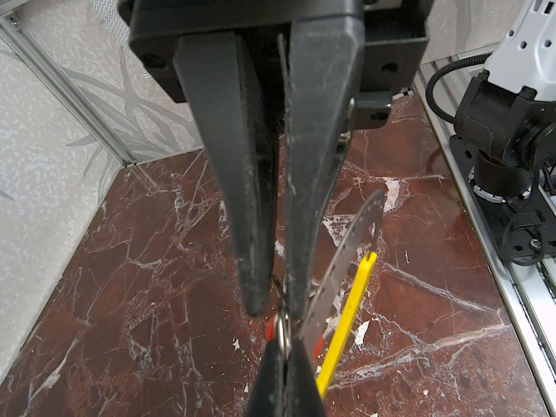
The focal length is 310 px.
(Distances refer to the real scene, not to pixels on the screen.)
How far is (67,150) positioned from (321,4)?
78.3cm

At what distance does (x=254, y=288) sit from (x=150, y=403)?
40.1 cm

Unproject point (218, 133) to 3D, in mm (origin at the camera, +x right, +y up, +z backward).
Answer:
(-17, 21, -88)

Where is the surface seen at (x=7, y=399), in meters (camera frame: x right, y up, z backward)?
(-0.397, -0.260, -0.486)

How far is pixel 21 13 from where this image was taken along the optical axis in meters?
0.577

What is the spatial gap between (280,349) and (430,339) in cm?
30.4

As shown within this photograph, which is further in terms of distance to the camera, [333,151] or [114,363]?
[114,363]

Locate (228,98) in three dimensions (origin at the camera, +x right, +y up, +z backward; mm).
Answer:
(-14, 30, -86)

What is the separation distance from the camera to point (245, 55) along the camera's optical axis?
0.088 metres

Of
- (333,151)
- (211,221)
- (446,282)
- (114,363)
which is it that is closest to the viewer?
(333,151)

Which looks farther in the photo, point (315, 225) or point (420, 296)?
point (420, 296)

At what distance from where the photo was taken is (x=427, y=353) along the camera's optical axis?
325 mm

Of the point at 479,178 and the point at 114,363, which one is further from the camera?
the point at 114,363

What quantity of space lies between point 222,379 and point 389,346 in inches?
7.90

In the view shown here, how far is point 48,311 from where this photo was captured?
0.565 meters

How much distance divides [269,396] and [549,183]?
18.09 inches

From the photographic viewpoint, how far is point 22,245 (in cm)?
58.9

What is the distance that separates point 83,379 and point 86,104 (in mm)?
552

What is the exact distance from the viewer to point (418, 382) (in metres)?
0.315

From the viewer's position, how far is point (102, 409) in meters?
0.421

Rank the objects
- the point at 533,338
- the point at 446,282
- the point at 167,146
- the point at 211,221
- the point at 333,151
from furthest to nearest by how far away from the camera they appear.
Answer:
the point at 167,146 → the point at 211,221 → the point at 446,282 → the point at 533,338 → the point at 333,151

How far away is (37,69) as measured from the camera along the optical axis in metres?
0.635

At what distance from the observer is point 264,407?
71mm
